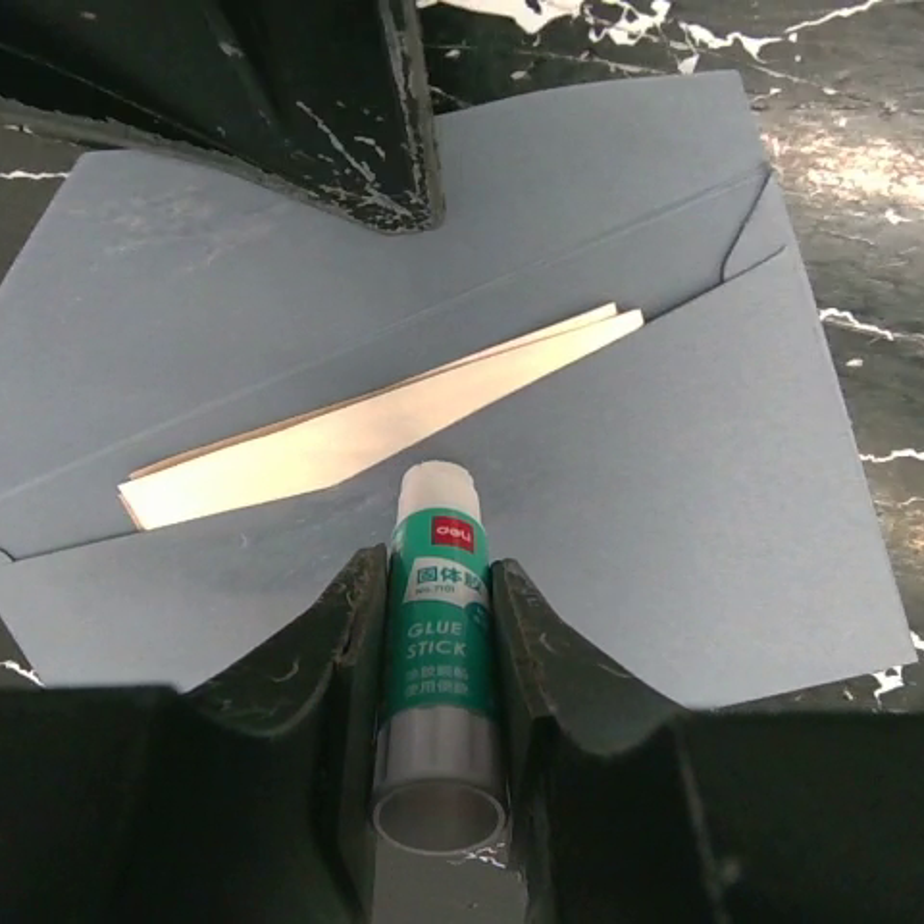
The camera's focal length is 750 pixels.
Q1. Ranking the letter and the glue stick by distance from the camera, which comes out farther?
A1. The letter, by depth.

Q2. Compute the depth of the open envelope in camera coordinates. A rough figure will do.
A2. The camera is 0.16 metres from the open envelope.

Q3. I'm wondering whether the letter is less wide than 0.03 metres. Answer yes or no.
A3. Yes.

